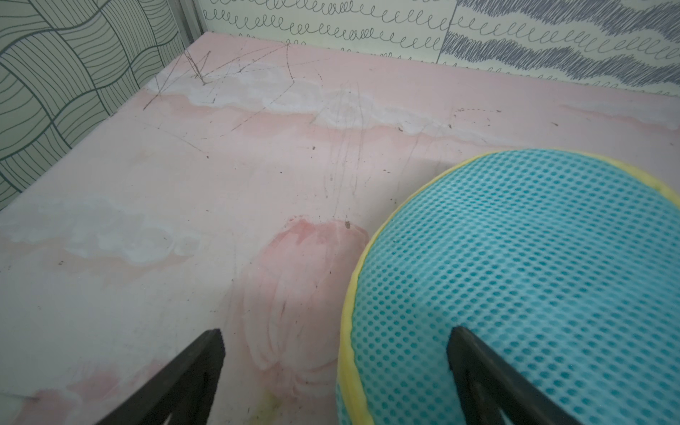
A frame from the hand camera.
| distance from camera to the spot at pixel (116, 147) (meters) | 0.22 |
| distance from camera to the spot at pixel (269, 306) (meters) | 0.15 |
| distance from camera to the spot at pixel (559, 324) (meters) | 0.09 |
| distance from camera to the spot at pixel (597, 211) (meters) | 0.12 |
